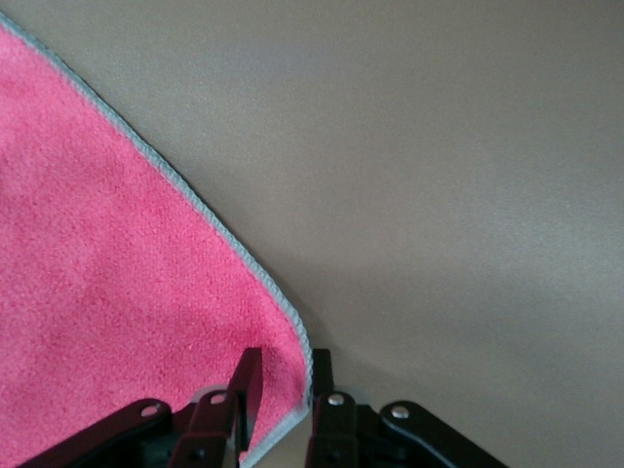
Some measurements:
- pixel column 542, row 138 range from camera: 16.2 centimeters
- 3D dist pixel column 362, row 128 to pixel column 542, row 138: 7.8 centimeters
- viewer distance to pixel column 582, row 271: 16.6 centimeters
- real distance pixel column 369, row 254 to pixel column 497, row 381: 8.3 centimeters
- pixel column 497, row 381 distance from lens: 17.0 centimeters
